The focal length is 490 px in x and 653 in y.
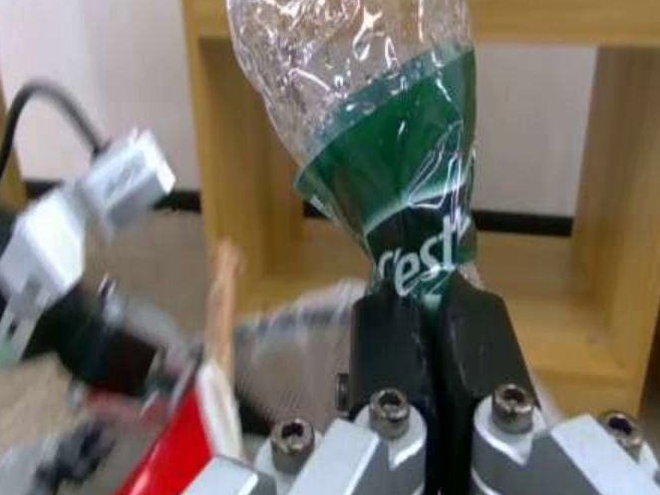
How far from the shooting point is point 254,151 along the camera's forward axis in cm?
73.5

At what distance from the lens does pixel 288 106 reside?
0.427ft

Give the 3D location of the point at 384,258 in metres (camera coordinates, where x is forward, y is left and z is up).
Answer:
(0.122, -0.014, -0.002)

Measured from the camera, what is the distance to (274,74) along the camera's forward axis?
0.433 ft

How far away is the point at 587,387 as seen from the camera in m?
0.61

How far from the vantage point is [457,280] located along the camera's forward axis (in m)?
0.13

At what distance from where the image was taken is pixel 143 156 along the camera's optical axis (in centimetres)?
24.2

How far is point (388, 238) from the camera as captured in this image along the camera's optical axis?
12.1 cm

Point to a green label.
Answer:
[393,167]

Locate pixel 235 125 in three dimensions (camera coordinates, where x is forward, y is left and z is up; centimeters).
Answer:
(67.8, 12.5, 12.2)

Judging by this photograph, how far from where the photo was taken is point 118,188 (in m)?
0.24
